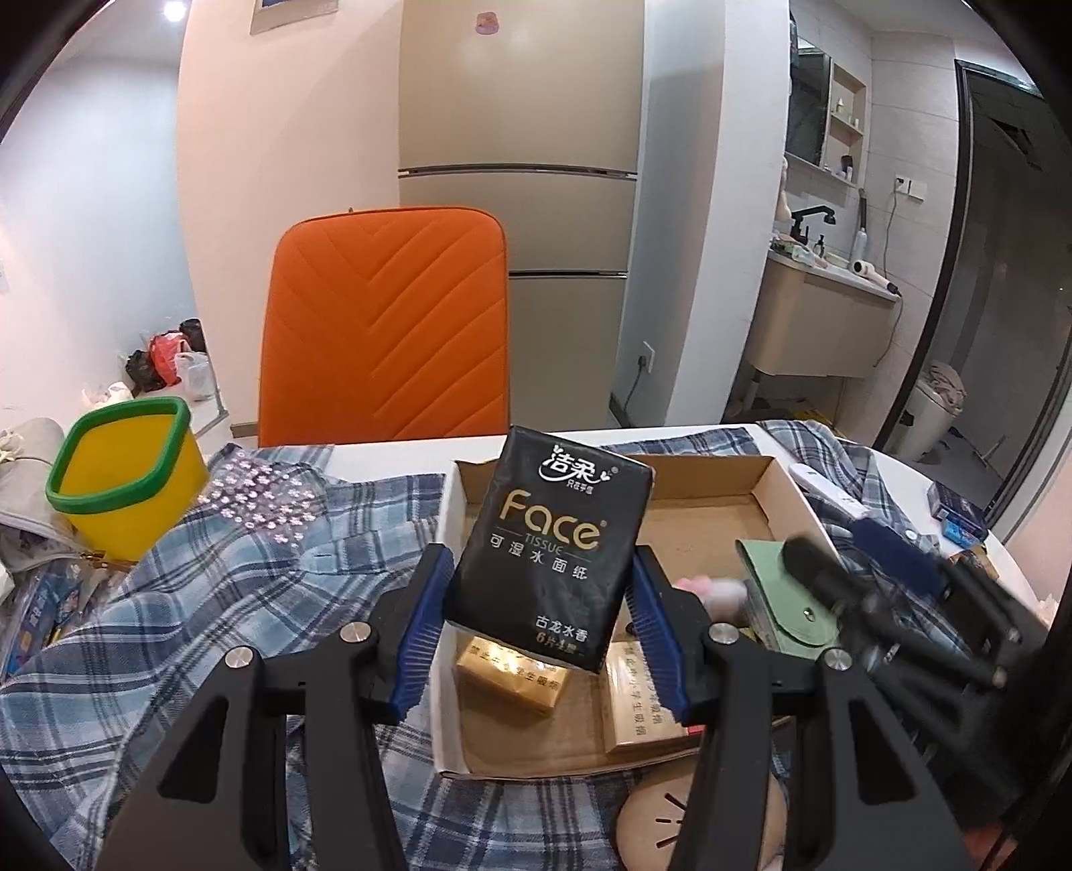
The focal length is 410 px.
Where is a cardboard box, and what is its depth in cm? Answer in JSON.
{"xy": [709, 503], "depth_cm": 29.5}
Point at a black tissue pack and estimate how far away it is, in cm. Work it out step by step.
Position in the image: (541, 573)
Endpoints: (476, 522), (628, 573)
Span in the image = sqrt((628 - 476)^2 + (573 - 522)^2) = 160 px
True span: about 4.5 cm
Distance = focal length * true span / span in the image = 410 * 4.5 / 160 = 11.5 cm
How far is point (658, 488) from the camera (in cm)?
28.8
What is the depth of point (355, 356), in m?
0.498
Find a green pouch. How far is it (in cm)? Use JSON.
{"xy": [787, 618], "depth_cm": 17.9}
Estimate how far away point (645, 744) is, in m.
0.147
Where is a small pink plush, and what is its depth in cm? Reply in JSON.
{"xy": [723, 597], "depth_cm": 19.2}
